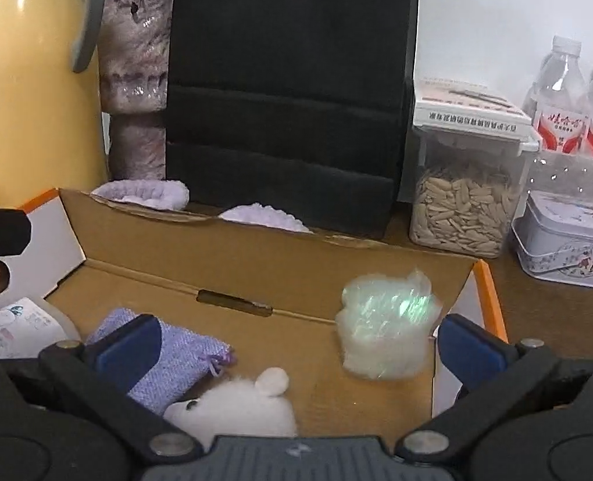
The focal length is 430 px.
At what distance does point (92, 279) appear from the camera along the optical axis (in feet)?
1.080

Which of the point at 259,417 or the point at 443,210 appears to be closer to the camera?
the point at 259,417

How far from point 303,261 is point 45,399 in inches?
8.58

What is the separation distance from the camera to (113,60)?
0.420m

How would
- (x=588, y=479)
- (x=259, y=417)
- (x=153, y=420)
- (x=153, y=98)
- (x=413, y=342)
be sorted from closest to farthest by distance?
(x=588, y=479) < (x=153, y=420) < (x=259, y=417) < (x=413, y=342) < (x=153, y=98)

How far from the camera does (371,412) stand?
23.6 centimetres

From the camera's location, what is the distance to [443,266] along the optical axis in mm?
260

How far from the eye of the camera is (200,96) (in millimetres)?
433

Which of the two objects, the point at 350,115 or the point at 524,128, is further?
the point at 350,115

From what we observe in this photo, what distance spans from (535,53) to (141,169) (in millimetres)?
480

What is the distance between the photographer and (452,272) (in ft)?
0.855

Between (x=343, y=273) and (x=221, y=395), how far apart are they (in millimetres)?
127

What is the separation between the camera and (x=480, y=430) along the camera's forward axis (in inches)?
2.38

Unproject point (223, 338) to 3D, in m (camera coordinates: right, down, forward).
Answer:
(-0.049, 0.067, 0.287)

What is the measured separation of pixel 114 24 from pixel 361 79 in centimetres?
27.6

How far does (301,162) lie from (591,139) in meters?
0.310

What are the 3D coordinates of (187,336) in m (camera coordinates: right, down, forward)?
(-0.067, 0.060, 0.260)

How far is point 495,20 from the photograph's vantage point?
0.395 meters

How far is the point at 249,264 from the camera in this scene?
301 millimetres

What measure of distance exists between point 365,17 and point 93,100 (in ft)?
0.879

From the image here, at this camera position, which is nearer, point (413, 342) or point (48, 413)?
point (48, 413)

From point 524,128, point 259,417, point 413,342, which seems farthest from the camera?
point 524,128

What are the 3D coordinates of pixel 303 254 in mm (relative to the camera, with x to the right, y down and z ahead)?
(5, 9, 284)
